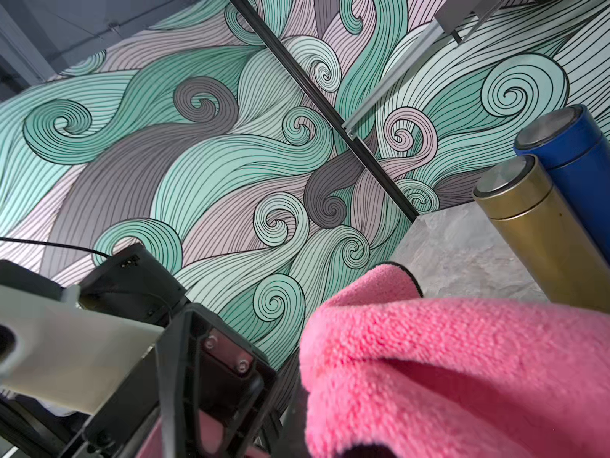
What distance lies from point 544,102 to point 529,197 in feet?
1.373

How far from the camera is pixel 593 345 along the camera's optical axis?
0.165ft

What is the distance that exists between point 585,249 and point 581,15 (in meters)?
0.403

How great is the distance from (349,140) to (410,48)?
344 millimetres

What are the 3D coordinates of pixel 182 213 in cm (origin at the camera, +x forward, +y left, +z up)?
(69.3, 31.7, 3.7)

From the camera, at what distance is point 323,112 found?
0.866 meters

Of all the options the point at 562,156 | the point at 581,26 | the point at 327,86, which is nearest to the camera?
the point at 562,156

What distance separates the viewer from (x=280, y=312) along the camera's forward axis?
76.7 cm

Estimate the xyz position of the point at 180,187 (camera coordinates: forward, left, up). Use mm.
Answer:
(697, 325, 103)

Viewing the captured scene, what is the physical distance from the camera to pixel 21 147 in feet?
1.951

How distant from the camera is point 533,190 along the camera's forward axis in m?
0.229

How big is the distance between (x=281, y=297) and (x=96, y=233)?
477mm

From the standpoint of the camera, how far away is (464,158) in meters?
0.672

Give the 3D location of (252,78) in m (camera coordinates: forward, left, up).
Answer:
(0.799, 0.158, 0.432)

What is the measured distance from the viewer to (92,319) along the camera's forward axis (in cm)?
13.9

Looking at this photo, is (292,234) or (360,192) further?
(360,192)

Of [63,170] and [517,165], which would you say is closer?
[517,165]

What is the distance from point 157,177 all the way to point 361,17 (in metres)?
0.625

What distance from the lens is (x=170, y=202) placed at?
0.684 meters

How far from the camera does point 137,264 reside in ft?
0.697

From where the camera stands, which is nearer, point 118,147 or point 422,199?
point 118,147

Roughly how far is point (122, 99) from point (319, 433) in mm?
839

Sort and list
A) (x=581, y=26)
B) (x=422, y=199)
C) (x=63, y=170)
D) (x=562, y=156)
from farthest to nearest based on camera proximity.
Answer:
1. (x=422, y=199)
2. (x=63, y=170)
3. (x=581, y=26)
4. (x=562, y=156)
